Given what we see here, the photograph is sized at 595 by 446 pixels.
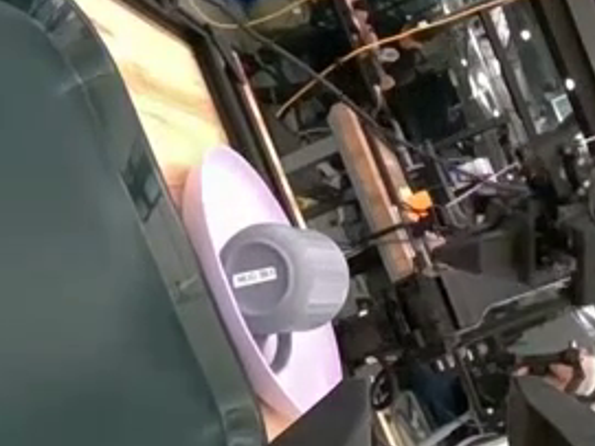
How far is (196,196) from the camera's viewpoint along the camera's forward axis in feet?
1.765

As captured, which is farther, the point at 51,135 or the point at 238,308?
the point at 238,308

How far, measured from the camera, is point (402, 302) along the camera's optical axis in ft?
2.454

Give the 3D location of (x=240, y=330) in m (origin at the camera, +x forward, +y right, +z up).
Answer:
(0.497, -0.038, -0.075)

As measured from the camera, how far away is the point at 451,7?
4.192 metres

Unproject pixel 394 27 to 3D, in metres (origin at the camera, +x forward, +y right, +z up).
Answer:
(4.257, 0.579, 1.144)

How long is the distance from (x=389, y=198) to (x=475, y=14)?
2.374 m

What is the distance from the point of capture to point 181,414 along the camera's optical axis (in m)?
0.434

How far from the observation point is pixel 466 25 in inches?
164.11

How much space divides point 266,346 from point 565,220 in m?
0.264

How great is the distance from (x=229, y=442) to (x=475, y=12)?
4080 millimetres

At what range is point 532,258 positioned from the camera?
0.557m

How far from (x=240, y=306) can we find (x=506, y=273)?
21.5 centimetres

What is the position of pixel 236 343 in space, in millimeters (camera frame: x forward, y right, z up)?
(501, -42, -85)

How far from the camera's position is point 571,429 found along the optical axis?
0.079 m

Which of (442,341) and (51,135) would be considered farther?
(442,341)

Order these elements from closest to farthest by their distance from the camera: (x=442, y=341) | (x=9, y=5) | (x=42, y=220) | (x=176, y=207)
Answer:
(x=42, y=220), (x=9, y=5), (x=176, y=207), (x=442, y=341)

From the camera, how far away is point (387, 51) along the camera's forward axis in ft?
13.745

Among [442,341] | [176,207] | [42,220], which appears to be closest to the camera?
[42,220]

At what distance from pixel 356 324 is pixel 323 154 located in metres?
1.758

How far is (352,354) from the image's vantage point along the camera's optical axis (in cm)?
75.7

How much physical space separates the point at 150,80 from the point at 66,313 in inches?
11.71

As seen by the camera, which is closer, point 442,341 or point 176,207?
point 176,207
